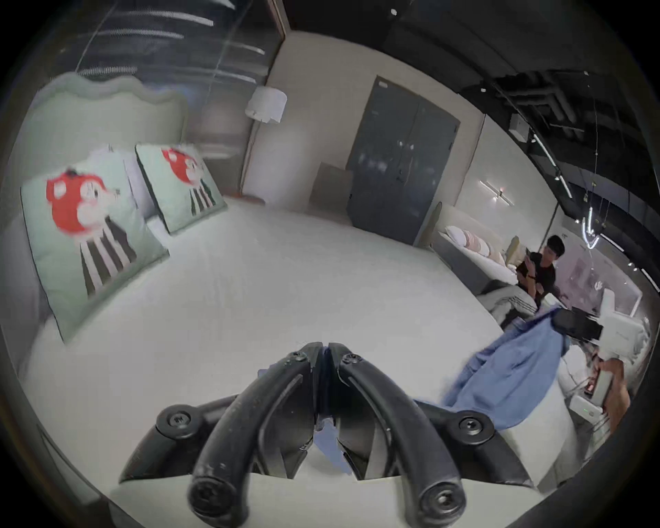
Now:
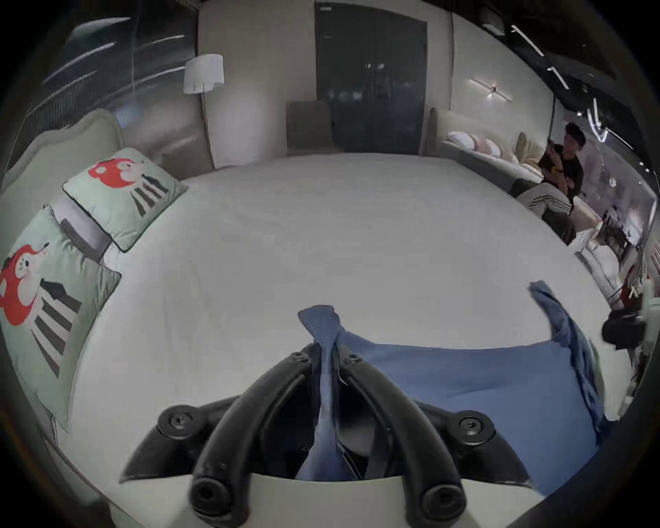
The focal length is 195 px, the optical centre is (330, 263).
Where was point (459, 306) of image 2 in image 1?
[392, 347]
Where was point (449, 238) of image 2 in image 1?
[402, 311]
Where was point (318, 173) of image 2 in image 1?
[330, 241]
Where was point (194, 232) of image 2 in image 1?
[237, 251]
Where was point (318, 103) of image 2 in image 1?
[345, 173]
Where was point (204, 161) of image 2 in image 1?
[234, 178]
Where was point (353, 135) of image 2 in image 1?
[365, 207]
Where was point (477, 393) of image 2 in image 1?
hidden
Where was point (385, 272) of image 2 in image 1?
[355, 318]
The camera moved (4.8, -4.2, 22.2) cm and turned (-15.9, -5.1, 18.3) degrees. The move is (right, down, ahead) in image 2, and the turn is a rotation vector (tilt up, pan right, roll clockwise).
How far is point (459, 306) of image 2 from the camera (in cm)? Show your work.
In image 1: (392, 347)
Lens distortion: too large to triangulate
Depth by eye ≈ 24.1 cm
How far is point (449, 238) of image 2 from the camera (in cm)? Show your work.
In image 1: (402, 311)
Lens distortion: too large to triangulate
Depth by eye ≈ 35.8 cm
